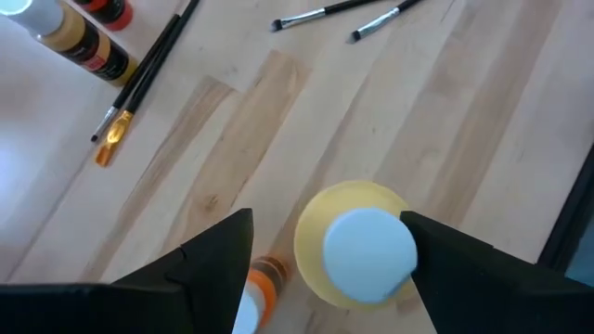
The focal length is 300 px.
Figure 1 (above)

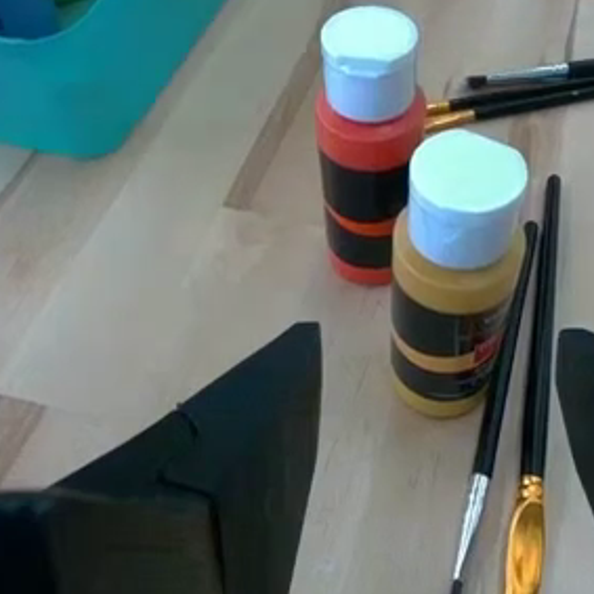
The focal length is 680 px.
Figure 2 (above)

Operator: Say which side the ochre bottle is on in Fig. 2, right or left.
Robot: right
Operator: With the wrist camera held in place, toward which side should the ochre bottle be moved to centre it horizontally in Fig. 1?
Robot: right
